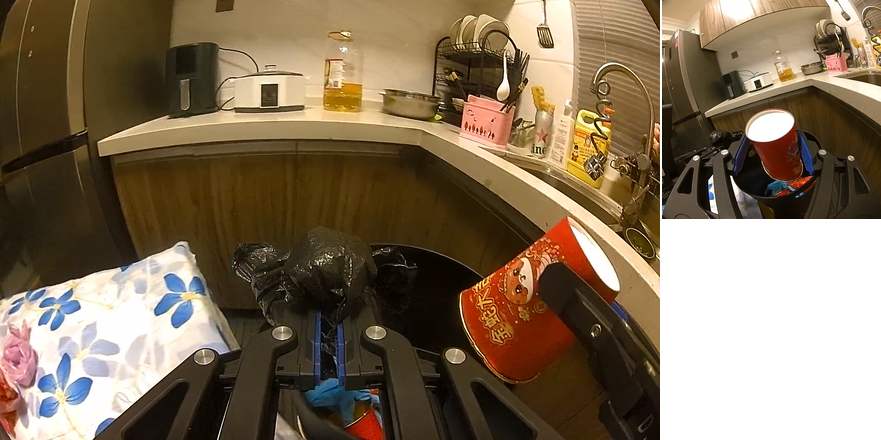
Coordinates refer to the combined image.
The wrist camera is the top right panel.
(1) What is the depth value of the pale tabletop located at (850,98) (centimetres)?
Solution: Roughly 22.0cm
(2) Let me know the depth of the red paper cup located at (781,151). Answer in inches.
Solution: Roughly 3.5in
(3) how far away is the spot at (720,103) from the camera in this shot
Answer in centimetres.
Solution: Roughly 113.2cm
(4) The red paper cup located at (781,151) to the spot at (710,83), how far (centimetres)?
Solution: Roughly 121.3cm
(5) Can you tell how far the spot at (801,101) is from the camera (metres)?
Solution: Roughly 0.734m
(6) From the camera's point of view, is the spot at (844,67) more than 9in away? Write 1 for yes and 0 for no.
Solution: 1
